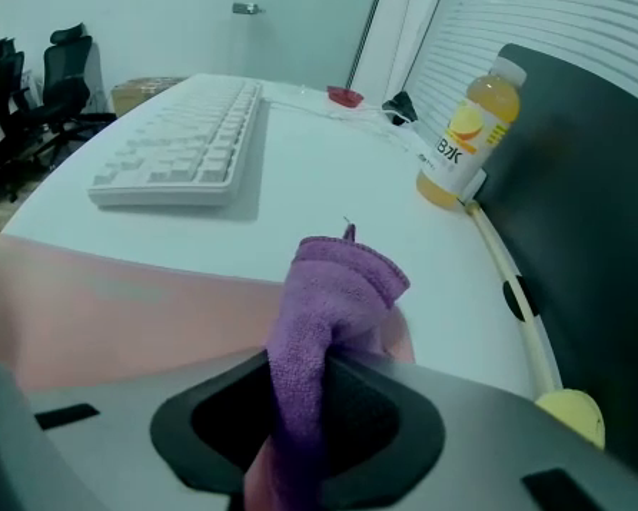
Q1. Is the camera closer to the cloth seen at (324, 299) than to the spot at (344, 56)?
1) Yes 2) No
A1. 1

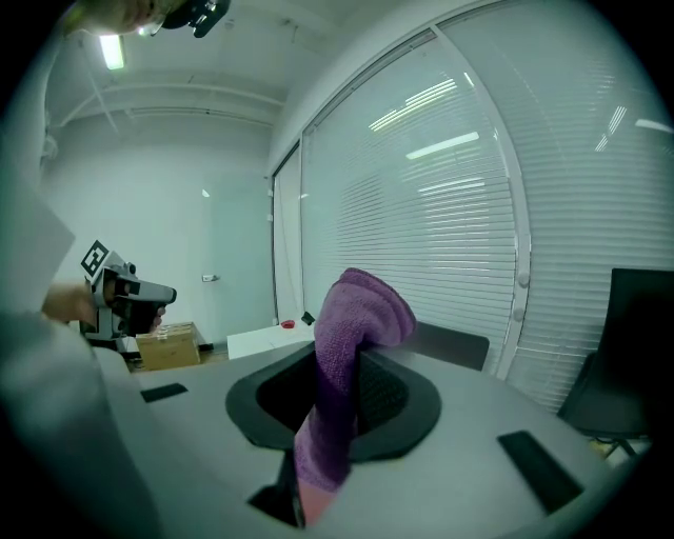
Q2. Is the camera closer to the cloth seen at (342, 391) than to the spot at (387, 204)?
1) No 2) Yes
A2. 2

